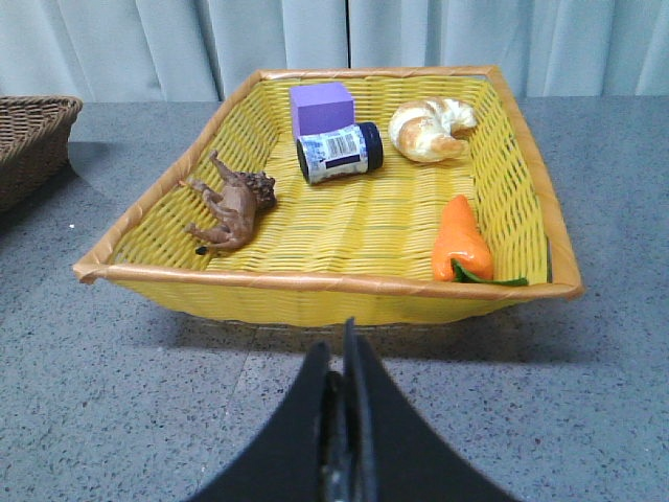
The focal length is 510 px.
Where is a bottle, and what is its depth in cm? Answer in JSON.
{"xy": [351, 149], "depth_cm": 49.0}
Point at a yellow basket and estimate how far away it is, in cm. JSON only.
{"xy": [340, 251], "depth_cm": 41.2}
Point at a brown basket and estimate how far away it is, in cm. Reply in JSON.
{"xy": [24, 117], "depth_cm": 61.0}
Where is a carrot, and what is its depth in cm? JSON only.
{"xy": [461, 243], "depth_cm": 34.5}
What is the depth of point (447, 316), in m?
0.319
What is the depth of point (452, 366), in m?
0.324
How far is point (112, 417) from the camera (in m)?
0.308
